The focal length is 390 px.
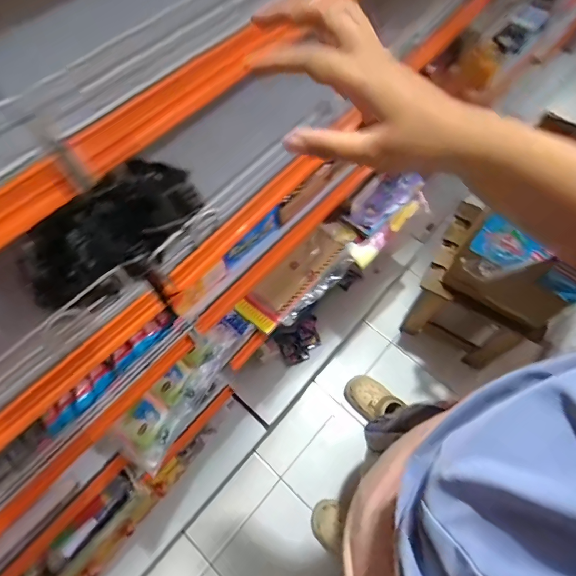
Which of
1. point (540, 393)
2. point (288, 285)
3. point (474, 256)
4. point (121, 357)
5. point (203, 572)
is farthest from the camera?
point (203, 572)

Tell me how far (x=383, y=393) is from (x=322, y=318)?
1.010 feet

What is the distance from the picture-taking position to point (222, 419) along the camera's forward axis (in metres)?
1.20

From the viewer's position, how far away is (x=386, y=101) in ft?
0.79

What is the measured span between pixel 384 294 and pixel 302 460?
634 mm

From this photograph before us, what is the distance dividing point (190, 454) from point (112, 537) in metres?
0.27

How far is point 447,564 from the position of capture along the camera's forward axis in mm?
228

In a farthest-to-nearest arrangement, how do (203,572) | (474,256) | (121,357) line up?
(203,572), (474,256), (121,357)

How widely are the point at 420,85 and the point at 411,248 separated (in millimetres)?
1292

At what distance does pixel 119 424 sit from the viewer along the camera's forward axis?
28.95 inches

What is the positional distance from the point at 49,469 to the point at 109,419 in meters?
0.12

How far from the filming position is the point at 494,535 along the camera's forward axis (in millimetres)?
216

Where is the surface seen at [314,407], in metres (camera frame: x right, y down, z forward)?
(0.091, 0.405, 1.339)

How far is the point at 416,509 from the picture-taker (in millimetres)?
263

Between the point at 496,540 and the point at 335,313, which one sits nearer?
the point at 496,540

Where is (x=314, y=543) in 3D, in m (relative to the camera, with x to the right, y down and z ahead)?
(0.078, 0.749, 1.170)

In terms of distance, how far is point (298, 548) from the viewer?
46.12 inches

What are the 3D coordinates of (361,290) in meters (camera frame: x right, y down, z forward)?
(0.262, 0.009, 1.377)

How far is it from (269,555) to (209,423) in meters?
0.42

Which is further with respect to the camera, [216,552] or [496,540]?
[216,552]

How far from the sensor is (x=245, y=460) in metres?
1.24

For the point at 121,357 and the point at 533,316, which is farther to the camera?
the point at 533,316

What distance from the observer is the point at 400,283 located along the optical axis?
1.48 m
